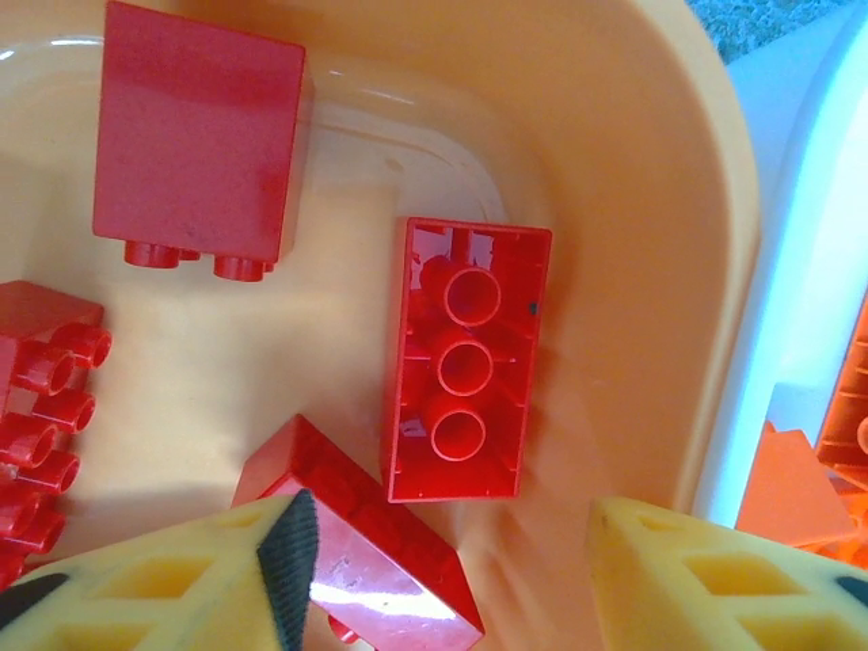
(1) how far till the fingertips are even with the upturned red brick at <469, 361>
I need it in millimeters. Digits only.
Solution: 39
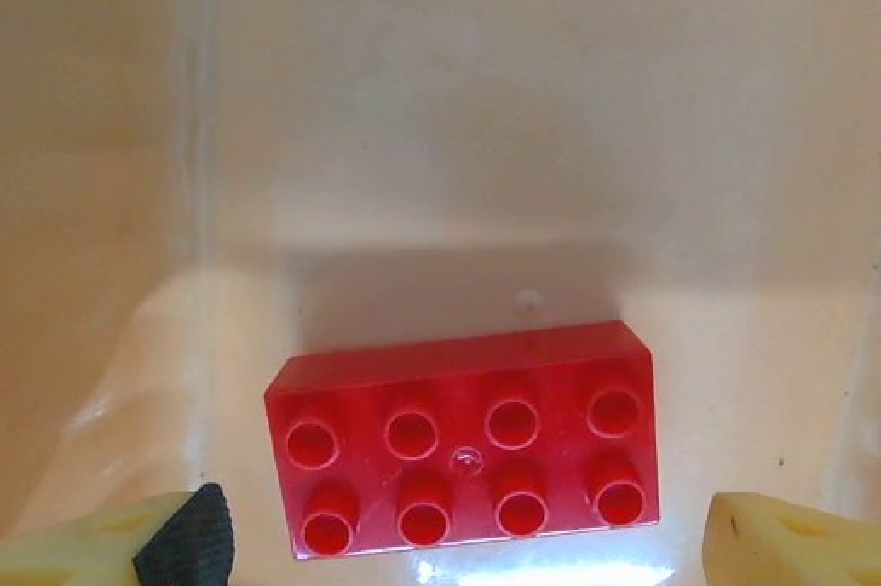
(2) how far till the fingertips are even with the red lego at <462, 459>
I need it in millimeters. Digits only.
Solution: 20
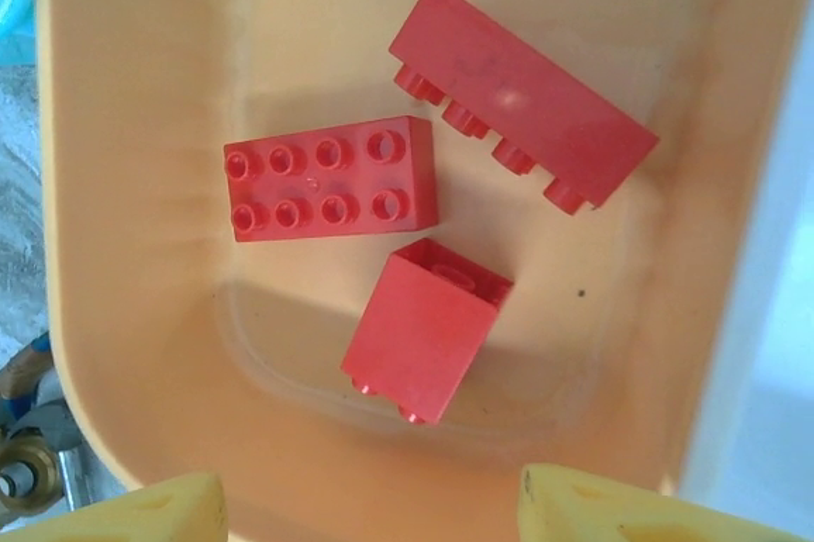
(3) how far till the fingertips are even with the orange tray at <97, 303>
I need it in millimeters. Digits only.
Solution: 77
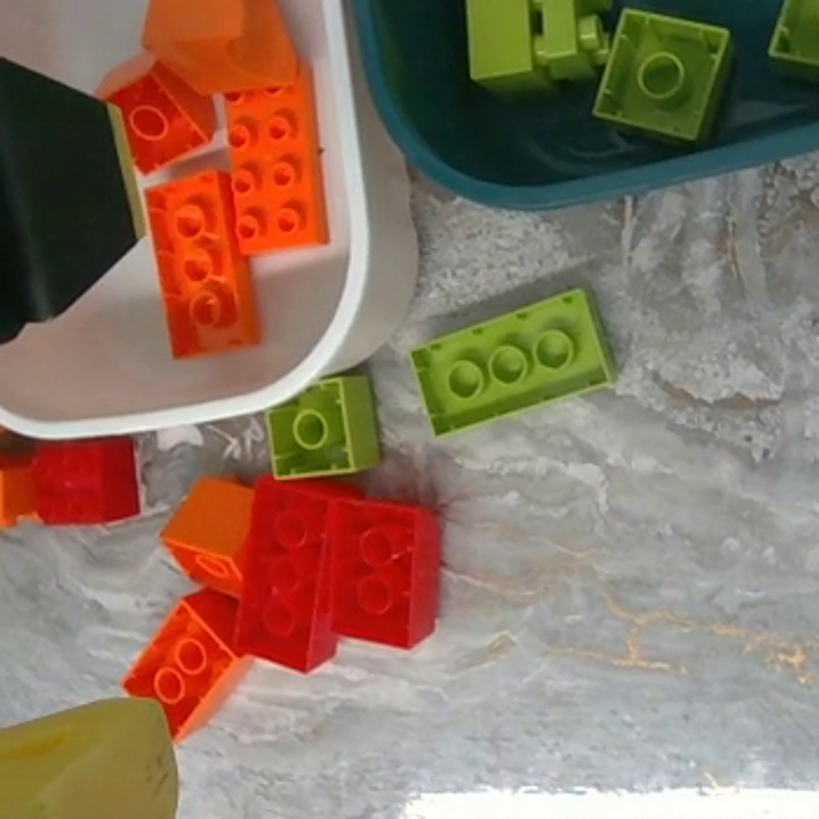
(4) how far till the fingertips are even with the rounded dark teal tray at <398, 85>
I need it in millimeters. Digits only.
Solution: 190
